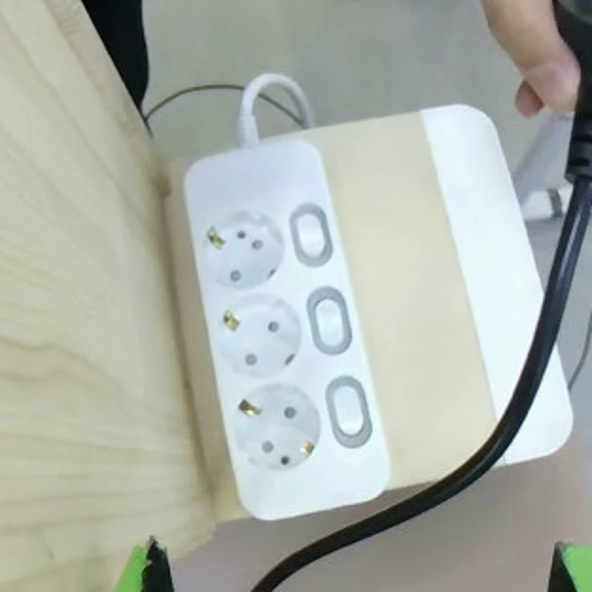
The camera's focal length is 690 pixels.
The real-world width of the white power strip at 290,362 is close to 7 centimeters.
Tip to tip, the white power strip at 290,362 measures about 17 centimeters.
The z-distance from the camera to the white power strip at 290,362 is 30 centimeters.
